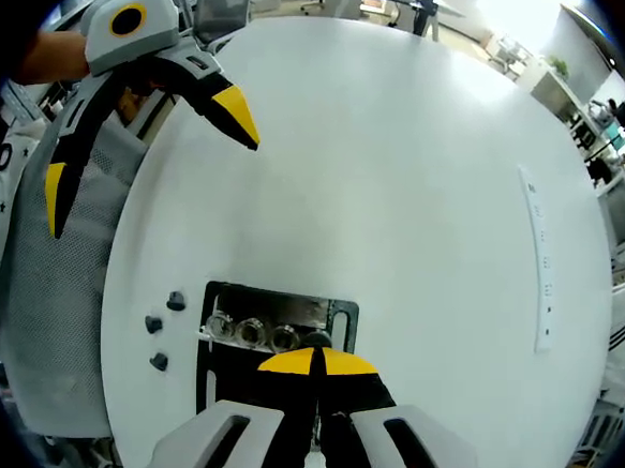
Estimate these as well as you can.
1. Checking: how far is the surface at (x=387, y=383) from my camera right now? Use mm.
About 166mm
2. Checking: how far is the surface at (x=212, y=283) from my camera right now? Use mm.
About 188mm
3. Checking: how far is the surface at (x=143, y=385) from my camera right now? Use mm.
About 153mm
